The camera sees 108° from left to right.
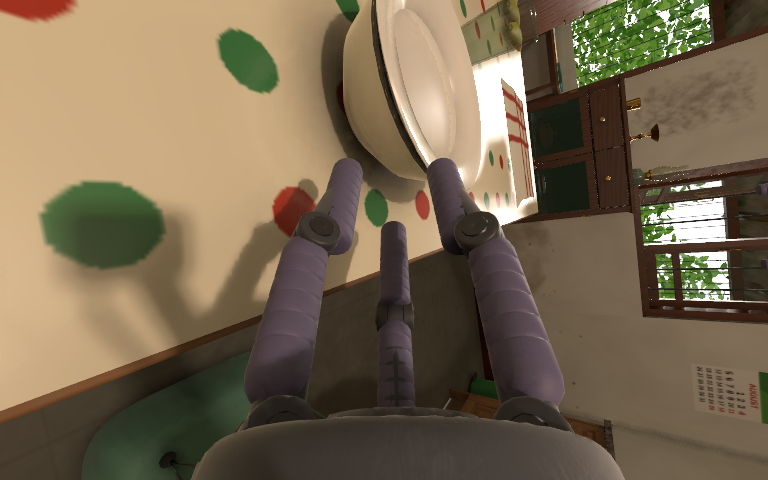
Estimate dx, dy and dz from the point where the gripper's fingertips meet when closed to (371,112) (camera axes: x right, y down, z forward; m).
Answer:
(-0.012, -0.058, 0.031)

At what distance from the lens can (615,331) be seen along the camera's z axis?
2.021m

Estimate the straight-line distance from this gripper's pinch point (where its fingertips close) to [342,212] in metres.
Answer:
0.038

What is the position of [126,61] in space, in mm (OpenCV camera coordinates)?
(-96, -66, 104)

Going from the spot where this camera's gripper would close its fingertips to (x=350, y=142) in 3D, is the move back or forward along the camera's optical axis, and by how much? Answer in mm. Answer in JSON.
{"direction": "forward", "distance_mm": 73}

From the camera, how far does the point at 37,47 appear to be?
87mm

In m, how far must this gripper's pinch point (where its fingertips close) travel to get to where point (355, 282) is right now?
0.083

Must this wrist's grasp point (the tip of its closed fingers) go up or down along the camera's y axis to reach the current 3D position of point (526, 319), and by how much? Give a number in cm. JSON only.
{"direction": "down", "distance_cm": 3.3}

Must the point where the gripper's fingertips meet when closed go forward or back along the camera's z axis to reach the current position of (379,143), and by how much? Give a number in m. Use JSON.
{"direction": "forward", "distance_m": 0.044}

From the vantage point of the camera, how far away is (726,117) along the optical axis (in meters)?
1.598

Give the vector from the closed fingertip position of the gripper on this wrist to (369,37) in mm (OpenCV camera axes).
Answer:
(-12, -89, 15)

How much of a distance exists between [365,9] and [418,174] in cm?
9.4

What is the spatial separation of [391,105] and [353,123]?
4.8 centimetres

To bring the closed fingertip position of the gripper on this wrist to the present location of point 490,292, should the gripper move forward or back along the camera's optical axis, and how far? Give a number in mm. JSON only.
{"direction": "back", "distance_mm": 57}

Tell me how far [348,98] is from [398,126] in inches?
1.68

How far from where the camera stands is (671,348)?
6.101ft

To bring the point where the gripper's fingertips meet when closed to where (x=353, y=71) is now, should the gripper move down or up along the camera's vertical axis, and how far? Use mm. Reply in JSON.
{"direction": "up", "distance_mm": 81}

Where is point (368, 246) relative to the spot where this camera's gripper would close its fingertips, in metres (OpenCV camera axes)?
(-0.017, 0.020, 0.080)

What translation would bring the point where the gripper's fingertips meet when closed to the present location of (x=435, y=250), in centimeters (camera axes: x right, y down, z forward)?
(5.0, 2.6, 17.0)

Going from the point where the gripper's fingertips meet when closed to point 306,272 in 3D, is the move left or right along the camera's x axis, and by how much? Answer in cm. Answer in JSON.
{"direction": "left", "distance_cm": 2.6}
